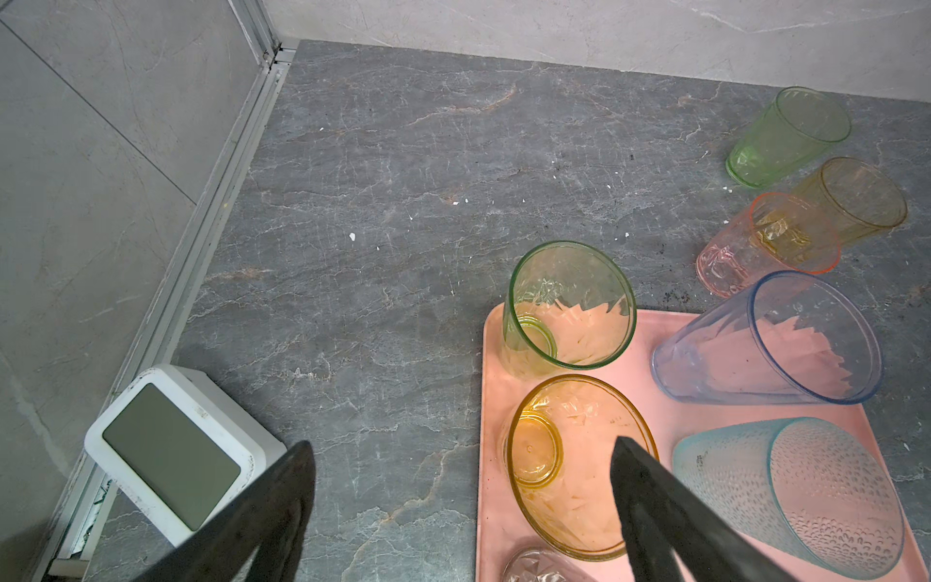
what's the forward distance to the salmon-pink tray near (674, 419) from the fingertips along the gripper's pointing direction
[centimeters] 16.4 centimeters
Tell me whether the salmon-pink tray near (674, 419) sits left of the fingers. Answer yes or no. No
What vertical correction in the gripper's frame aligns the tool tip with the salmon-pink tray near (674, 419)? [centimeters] 17.5 centimeters down
